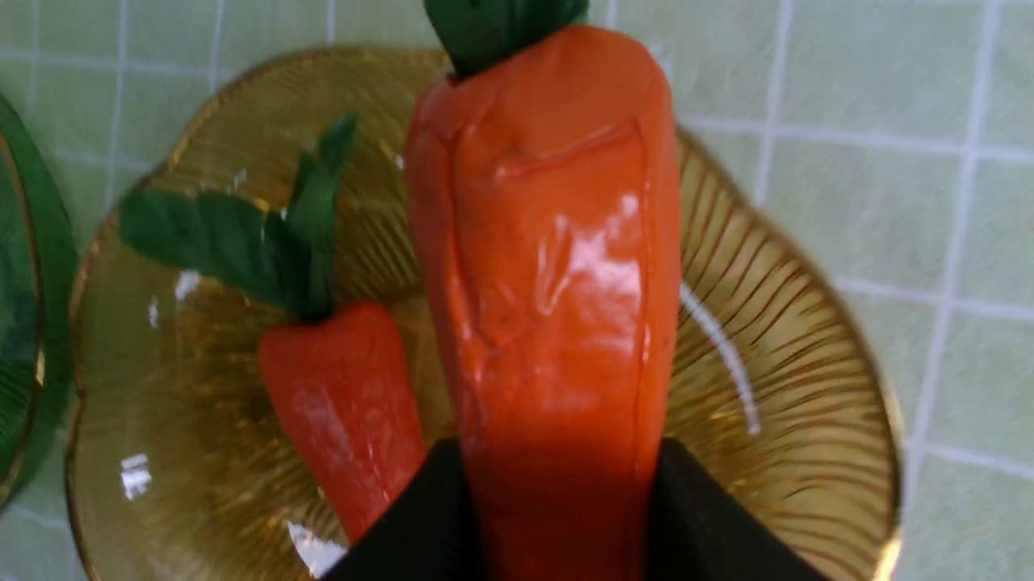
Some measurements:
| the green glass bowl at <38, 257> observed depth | 23.9 centimetres |
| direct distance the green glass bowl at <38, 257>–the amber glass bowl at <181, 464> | 8.2 centimetres |
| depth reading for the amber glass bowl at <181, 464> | 25.1 centimetres |
